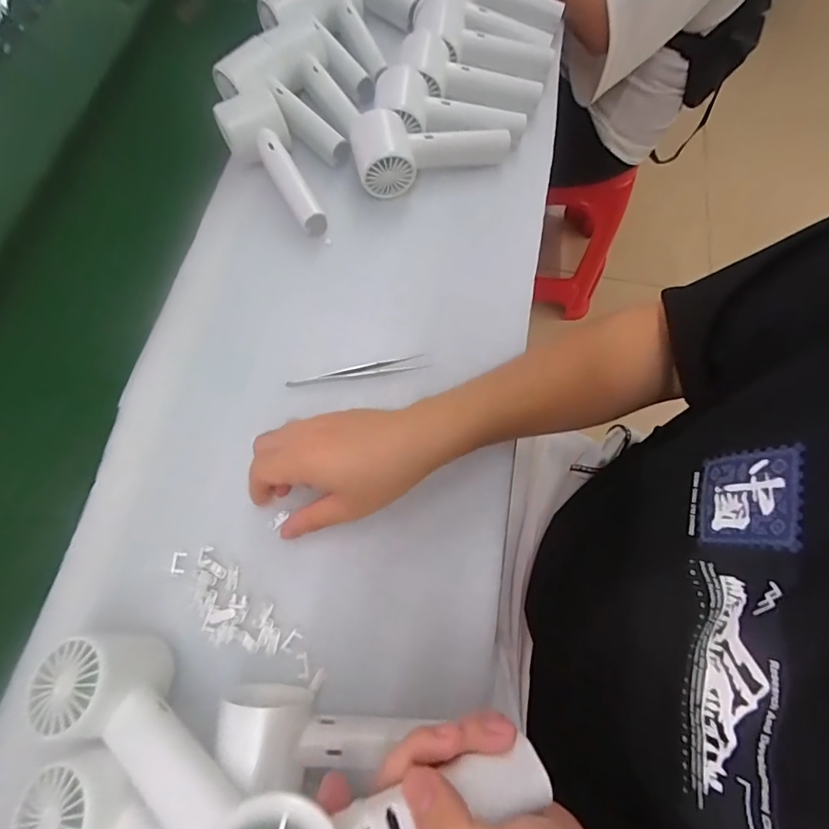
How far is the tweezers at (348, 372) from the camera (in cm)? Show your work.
Edges: (285, 385), (426, 360)
Physical size across the line of sight ~ 12.6 cm
Size in the image = sqrt((426 - 285)**2 + (385 - 360)**2) = 143 px
Focal length ~ 460 px
Distance = focal length * physical size / size in the image = 460 * 12.6 / 143 = 40.5 cm
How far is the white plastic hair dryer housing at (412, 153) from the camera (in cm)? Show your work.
Edges: (360, 181), (509, 131)
Physical size across the line of sight ~ 16.2 cm
Size in the image = sqrt((509 - 360)**2 + (181 - 131)**2) = 157 px
Distance = focal length * physical size / size in the image = 460 * 16.2 / 157 = 47.5 cm
